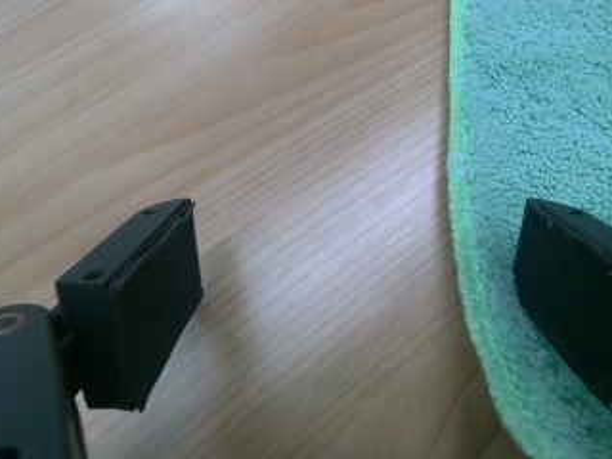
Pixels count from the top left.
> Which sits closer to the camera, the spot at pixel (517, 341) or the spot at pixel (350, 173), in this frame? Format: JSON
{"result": "spot at pixel (517, 341)"}
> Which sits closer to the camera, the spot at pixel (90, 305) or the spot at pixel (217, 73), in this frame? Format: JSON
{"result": "spot at pixel (90, 305)"}
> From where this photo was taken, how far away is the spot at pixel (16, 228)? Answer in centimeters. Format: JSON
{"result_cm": 12.0}
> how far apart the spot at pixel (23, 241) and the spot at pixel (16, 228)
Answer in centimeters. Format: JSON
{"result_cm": 0.5}
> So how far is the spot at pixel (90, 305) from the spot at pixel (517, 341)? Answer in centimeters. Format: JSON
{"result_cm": 8.4}
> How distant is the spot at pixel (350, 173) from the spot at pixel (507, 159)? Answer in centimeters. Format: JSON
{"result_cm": 4.1}
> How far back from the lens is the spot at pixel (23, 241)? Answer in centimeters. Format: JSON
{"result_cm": 11.8}
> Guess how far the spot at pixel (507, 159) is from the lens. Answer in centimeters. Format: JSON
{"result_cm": 10.3}
